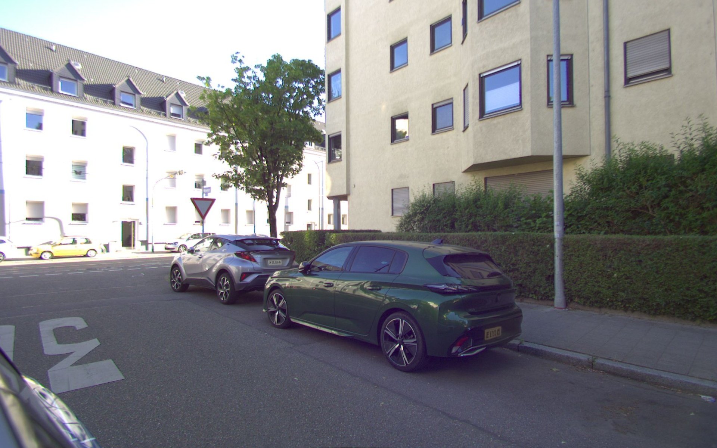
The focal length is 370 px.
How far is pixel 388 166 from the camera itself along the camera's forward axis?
565 inches

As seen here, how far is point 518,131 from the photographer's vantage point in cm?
956

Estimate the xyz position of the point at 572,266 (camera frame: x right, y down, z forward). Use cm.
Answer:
(395, 76, 670)

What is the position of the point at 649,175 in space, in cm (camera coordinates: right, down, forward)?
(536, -83, 673)

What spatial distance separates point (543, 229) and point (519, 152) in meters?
2.36

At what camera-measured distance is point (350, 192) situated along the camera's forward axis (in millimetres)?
15994

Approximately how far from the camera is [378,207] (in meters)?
14.7

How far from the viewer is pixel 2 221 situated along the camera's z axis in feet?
78.9

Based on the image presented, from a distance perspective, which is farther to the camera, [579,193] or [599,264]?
[579,193]

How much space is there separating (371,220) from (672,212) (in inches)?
385

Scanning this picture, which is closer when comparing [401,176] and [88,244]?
[401,176]

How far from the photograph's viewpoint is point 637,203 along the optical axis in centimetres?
678

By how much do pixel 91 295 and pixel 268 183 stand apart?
1045 cm

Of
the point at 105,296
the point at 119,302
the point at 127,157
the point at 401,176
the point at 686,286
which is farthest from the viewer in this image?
the point at 127,157

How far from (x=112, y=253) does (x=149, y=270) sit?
1602cm

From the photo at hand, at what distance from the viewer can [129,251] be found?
29.9 meters

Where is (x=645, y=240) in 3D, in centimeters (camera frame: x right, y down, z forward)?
(463, 27, 589)

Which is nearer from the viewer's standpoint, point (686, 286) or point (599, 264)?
point (686, 286)

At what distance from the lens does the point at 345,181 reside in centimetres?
1598

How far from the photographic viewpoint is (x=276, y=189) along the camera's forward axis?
1971 cm

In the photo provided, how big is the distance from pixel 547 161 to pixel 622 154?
2749 mm

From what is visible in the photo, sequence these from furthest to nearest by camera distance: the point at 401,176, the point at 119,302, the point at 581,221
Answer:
the point at 401,176, the point at 119,302, the point at 581,221

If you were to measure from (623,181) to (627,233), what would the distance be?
936mm
